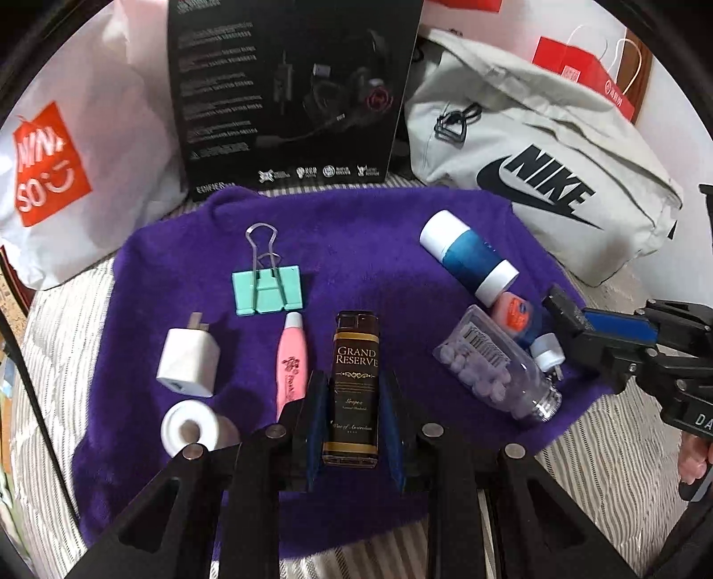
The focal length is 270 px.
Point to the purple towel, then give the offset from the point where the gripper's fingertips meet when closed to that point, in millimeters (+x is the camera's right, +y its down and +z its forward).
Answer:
(357,230), offset (4, -96, 79)

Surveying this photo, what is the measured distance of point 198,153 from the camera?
190 mm

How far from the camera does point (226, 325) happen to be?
0.511ft

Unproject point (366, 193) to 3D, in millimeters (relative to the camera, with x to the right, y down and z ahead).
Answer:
(11, -91, 200)

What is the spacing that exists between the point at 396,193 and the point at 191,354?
186mm

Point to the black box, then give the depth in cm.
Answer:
(289,90), 17.0 cm

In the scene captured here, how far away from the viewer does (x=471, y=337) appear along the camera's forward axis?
0.136 metres

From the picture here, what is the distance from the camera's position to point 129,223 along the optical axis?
17.5 cm

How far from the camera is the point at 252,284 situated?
156 mm

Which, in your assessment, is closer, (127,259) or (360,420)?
(360,420)

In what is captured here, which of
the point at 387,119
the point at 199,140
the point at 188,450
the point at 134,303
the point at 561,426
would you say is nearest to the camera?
the point at 188,450

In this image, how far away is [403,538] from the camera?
10.3cm

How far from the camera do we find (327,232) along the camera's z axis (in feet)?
0.666

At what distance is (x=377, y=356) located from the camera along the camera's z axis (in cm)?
12.9

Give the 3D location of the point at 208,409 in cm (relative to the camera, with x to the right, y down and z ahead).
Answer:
(-6.2, 4.3, 10.1)

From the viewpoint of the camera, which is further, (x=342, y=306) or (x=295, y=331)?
(x=342, y=306)

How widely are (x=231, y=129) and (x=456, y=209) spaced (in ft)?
0.703

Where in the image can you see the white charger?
[190,362]

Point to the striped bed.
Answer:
[601,467]

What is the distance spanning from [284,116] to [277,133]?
0.72 inches

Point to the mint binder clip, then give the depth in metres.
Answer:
[267,290], 0.160 metres

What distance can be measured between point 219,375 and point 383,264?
134 mm
